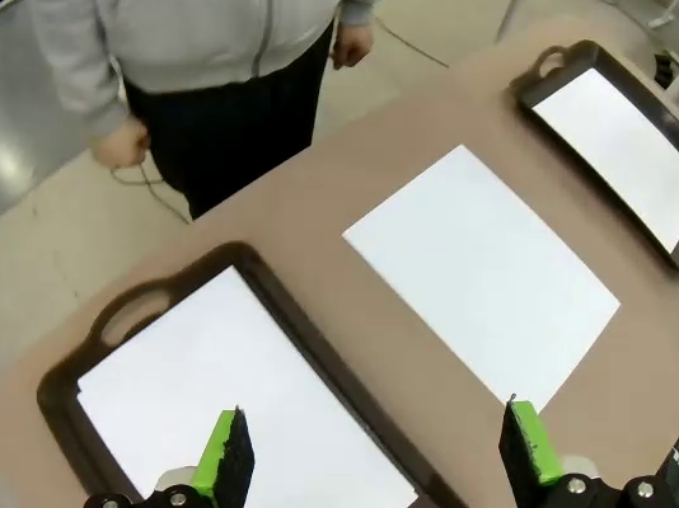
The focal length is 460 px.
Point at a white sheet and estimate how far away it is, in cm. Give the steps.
Position in the image: (510, 299)
Endpoints: (403, 187), (574, 366)
Size in pixels = √((574 − 403)² + (366 − 187)²) = 248 px
Actual size ≈ 30.0 cm
Depth = focal length × actual size ÷ size in pixels = 460 × 30.0 ÷ 248 = 55.6 cm
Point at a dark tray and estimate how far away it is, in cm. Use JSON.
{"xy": [533, 86], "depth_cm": 63.7}
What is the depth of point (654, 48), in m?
2.397
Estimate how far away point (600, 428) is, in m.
0.485
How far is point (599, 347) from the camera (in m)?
0.519
